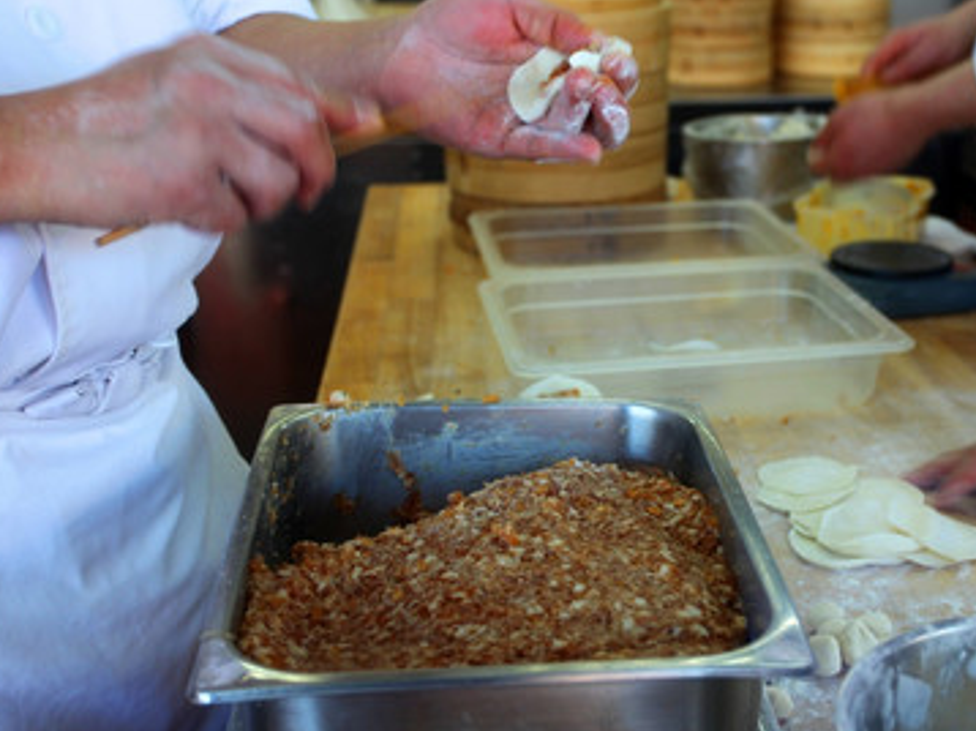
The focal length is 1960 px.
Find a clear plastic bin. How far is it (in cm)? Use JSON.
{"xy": [699, 334], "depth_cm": 170.5}
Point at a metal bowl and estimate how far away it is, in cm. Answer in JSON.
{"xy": [751, 156], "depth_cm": 204.6}
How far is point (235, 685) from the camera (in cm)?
108.5
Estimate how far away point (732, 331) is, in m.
1.715
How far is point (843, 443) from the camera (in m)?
1.552
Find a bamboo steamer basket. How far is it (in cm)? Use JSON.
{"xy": [614, 165], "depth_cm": 195.2}
